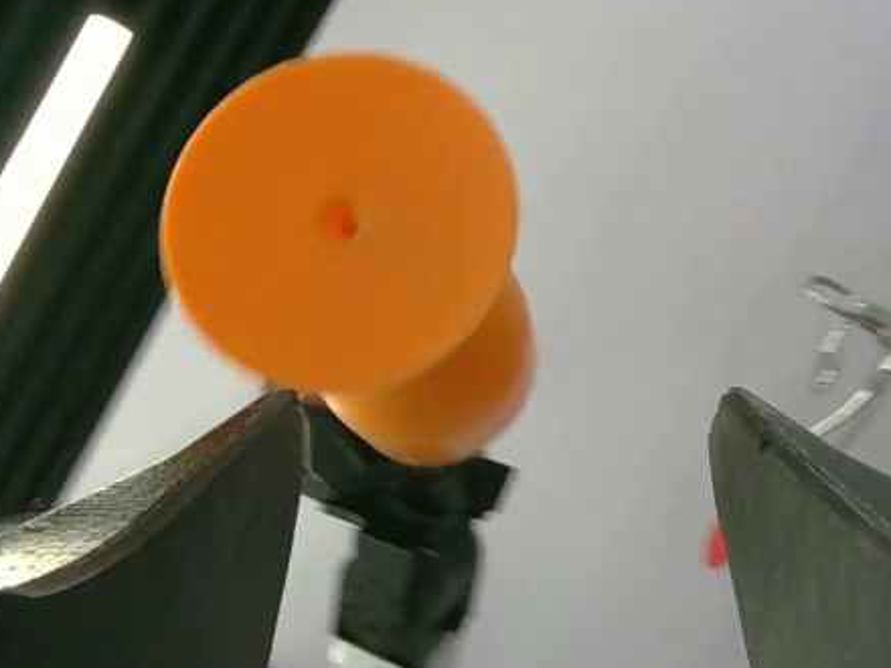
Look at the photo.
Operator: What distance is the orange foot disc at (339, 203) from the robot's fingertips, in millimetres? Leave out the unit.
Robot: 59
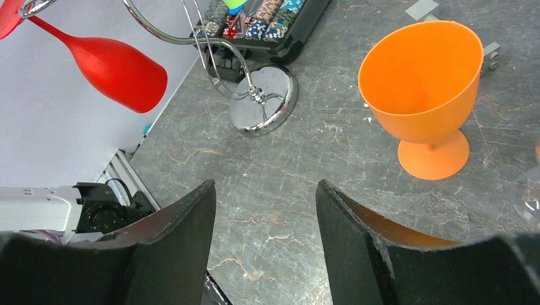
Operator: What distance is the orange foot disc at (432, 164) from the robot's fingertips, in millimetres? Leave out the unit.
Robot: 258
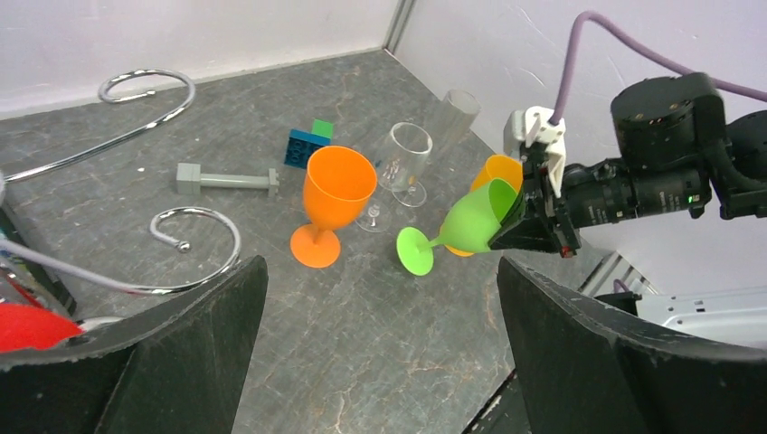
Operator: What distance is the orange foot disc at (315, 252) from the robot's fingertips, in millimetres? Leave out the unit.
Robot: 434
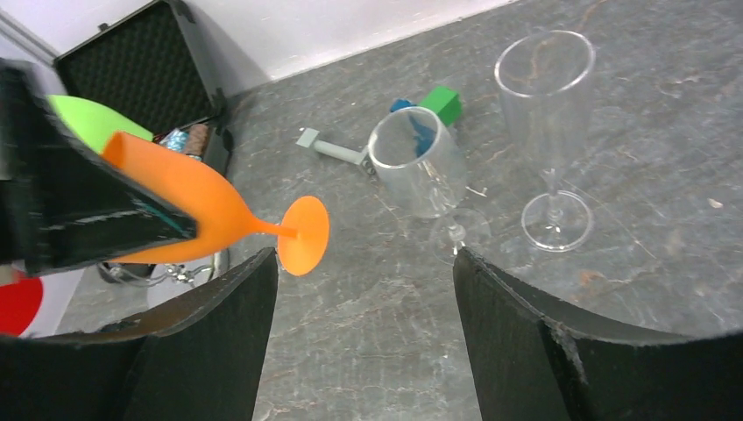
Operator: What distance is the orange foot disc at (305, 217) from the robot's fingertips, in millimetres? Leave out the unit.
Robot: 211
